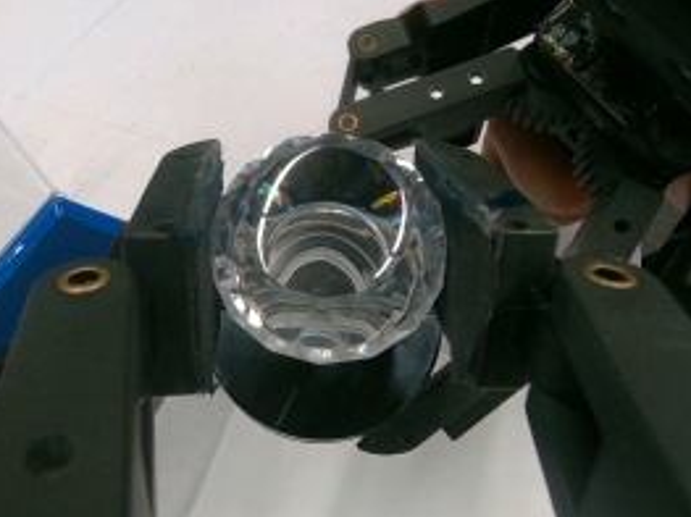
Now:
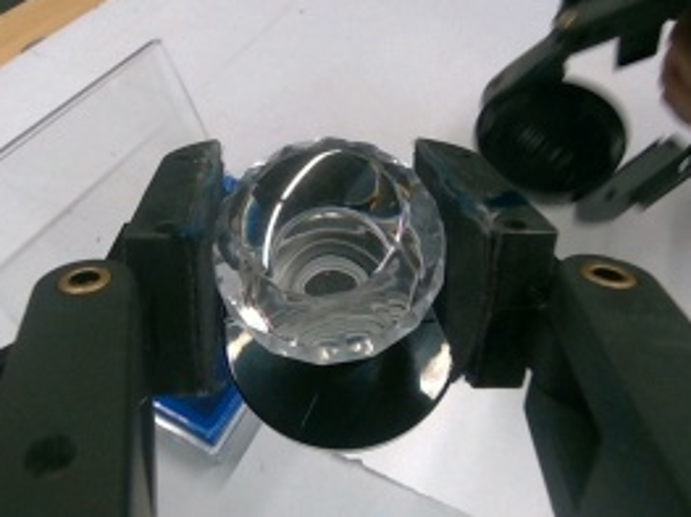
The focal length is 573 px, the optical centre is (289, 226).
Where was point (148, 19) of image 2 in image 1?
out of view
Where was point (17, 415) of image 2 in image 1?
on the gripper
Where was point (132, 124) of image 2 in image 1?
out of view
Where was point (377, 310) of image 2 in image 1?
moved
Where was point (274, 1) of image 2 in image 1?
out of view
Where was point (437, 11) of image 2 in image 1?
out of view
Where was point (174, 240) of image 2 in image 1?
on the gripper
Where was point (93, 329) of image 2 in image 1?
on the gripper
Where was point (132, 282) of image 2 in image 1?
on the gripper
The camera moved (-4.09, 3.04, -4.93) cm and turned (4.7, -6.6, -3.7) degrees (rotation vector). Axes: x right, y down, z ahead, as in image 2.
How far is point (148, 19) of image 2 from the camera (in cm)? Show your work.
In image 1: out of view, so can't triangulate
Depth by eye ≈ 47.8 cm
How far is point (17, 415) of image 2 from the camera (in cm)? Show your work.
In image 1: it moves with the camera, so can't triangulate
Depth by eye ≈ 5.6 cm
